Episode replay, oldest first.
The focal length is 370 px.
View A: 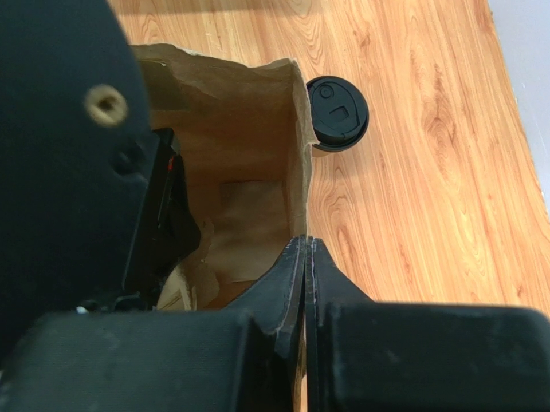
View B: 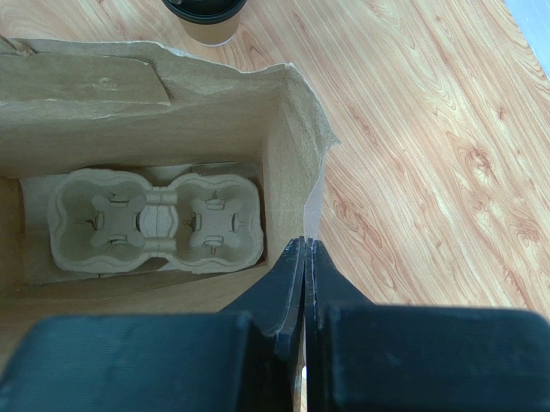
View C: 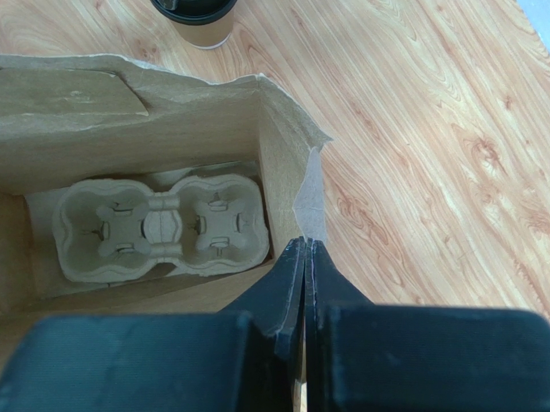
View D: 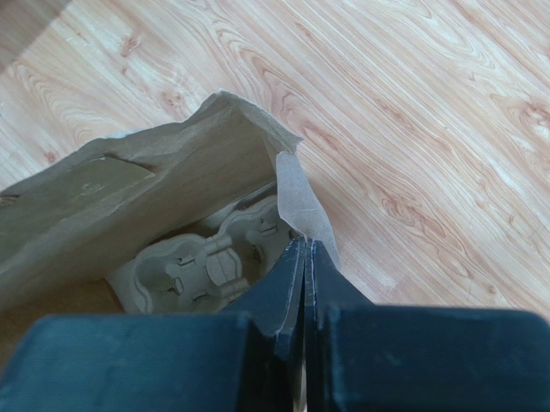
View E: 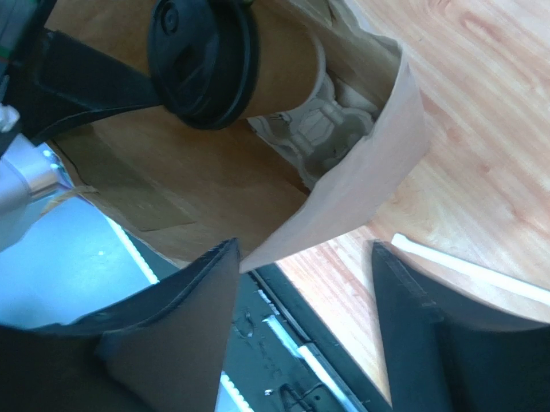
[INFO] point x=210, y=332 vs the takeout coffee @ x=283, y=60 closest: point x=210, y=332
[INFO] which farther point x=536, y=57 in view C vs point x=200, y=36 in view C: point x=536, y=57 in view C
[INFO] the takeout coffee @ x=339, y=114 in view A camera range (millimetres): 409
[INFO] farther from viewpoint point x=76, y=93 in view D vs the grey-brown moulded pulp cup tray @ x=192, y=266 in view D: point x=76, y=93 in view D
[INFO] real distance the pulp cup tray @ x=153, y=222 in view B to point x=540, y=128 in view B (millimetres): 506
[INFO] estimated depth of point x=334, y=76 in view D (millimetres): 434
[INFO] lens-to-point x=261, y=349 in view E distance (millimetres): 486
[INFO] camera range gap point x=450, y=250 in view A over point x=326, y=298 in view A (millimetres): 435
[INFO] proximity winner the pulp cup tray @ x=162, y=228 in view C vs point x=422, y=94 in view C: pulp cup tray @ x=162, y=228 in view C
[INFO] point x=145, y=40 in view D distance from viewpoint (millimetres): 468
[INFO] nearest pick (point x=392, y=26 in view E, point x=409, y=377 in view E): point x=409, y=377 in view E
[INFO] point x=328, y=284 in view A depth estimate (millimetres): 94
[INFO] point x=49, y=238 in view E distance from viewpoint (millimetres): 638
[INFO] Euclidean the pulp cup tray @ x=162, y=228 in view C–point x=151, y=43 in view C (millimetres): 218
